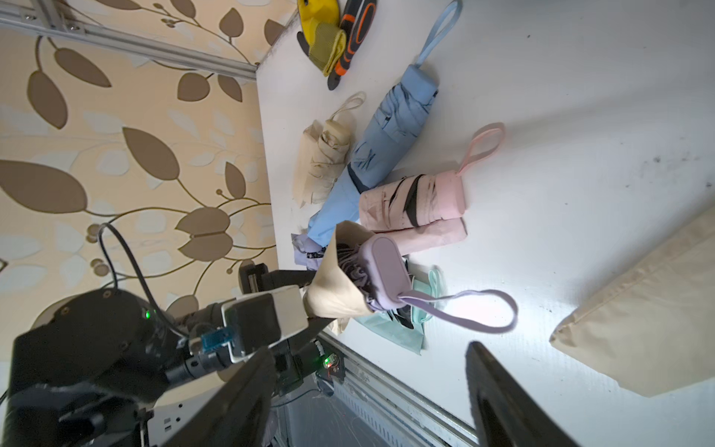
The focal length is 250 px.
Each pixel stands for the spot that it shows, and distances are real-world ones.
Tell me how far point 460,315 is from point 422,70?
0.296 meters

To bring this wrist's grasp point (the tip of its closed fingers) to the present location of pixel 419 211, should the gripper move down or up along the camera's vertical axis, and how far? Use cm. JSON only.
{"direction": "up", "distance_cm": 6.0}

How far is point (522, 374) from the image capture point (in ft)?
0.920

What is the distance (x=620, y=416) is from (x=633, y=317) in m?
0.116

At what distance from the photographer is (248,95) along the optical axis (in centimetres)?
83.4

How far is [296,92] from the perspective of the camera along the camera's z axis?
59.7 cm

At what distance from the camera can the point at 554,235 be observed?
0.793 ft

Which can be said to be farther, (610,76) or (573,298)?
(573,298)

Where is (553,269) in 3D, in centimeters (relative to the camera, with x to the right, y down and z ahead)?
(18.7, 4.6, 24.6)

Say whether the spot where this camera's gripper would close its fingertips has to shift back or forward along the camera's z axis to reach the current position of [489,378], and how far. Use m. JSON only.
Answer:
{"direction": "back", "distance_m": 0.020}

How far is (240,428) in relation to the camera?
0.253 feet

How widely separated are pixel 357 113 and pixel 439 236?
0.244 m

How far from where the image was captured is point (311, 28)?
17.50 inches

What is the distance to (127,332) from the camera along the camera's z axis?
186 mm

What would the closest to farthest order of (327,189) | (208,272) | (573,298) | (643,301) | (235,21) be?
1. (643,301)
2. (573,298)
3. (327,189)
4. (235,21)
5. (208,272)

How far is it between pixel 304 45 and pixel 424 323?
1.746 feet

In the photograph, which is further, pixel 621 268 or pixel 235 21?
pixel 235 21

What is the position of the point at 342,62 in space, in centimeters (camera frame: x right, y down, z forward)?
(-3.7, -25.2, 43.1)

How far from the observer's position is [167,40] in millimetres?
652

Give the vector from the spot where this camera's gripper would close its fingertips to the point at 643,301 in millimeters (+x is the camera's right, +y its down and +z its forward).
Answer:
(193, 3, 77)

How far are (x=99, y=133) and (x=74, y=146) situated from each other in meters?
0.054

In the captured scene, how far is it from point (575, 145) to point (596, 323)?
0.139 m

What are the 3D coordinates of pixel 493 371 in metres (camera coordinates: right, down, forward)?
(0.040, 0.043, 0.076)

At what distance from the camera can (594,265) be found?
22.2 cm

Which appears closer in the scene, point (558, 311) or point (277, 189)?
point (558, 311)

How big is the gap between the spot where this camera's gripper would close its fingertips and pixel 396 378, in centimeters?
41.8

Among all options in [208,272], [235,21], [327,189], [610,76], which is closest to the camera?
[610,76]
